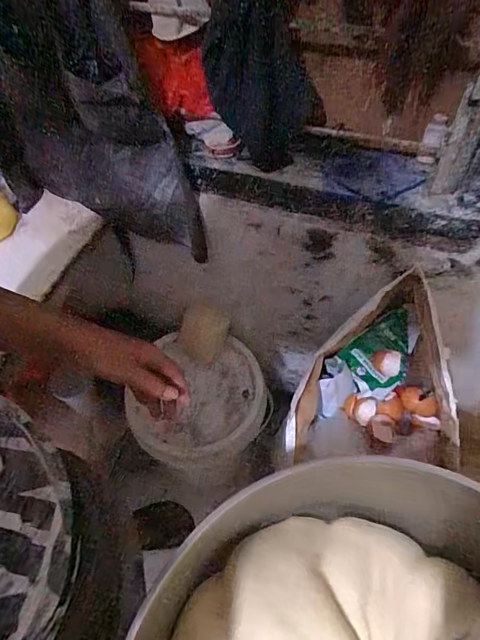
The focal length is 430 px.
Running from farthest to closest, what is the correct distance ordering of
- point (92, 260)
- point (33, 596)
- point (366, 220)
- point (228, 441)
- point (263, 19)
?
point (228, 441)
point (92, 260)
point (366, 220)
point (263, 19)
point (33, 596)

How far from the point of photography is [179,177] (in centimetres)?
71.5

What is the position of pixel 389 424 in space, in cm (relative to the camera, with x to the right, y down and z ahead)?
(22.7, 15.9, 64.4)

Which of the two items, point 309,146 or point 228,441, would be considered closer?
point 309,146

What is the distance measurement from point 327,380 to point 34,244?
57.7 centimetres

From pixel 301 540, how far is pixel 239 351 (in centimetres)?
48.8

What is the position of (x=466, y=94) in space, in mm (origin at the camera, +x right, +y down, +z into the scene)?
(285, -283, 534)

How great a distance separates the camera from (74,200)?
756mm

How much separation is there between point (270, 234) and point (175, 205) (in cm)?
17.8

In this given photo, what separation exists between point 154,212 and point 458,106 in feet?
1.626

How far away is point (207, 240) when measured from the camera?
0.813 metres

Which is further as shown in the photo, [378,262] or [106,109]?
[378,262]

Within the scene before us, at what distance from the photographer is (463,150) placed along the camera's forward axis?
576 millimetres

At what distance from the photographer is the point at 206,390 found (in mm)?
938

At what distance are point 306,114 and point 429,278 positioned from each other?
0.327 metres

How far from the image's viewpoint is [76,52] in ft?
1.867

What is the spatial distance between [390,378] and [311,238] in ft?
0.853

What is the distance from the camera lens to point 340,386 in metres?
0.638

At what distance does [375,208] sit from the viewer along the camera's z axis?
2.146 ft

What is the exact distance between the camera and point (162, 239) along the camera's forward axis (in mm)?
810

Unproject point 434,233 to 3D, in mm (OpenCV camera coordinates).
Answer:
(291, -130, 638)

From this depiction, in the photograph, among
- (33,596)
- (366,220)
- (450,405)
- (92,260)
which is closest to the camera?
(33,596)
